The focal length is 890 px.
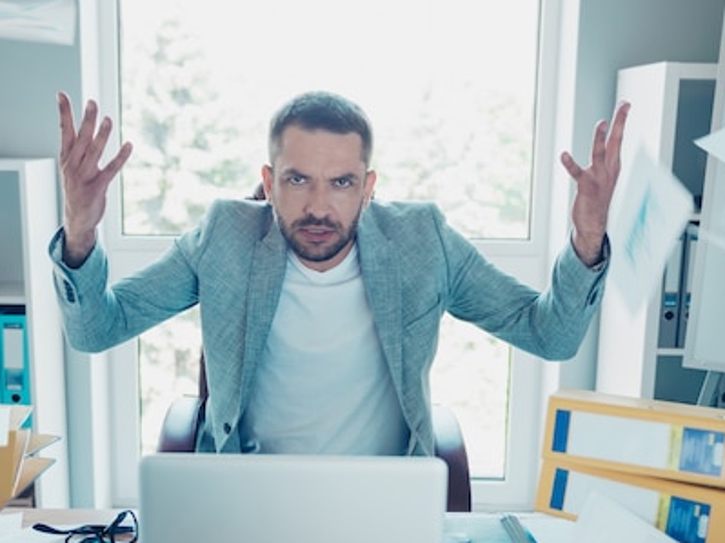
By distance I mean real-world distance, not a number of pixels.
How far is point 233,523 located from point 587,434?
0.51 m

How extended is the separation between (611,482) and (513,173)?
1.94m

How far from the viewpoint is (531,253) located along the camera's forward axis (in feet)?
9.89

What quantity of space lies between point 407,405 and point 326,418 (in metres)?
0.17

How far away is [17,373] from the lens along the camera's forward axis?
2.48 m

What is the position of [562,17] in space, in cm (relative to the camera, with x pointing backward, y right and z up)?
(-293, 64, 81)

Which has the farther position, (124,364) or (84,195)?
(124,364)

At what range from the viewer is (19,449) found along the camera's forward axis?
3.85 ft

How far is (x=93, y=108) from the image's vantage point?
1.44 m

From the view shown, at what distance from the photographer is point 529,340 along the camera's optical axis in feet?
6.04

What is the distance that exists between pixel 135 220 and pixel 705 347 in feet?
5.96

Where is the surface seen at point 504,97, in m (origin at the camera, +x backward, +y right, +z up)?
(-3.00, 0.47, 0.58)

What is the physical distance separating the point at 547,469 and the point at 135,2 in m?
2.26

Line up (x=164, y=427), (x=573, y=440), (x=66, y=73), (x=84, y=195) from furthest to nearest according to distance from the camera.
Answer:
(x=66, y=73) > (x=164, y=427) > (x=84, y=195) > (x=573, y=440)

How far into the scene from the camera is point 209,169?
297cm

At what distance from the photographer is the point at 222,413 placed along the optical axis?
1.80 metres

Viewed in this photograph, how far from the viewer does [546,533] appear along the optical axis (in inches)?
53.3

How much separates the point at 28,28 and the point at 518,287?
5.64ft

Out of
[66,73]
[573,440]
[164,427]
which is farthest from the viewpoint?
[66,73]

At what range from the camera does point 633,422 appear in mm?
1185

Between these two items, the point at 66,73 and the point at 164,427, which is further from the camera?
the point at 66,73

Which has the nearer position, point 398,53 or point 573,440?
point 573,440

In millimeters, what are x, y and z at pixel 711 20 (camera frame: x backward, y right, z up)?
(-2796, 1056, 759)
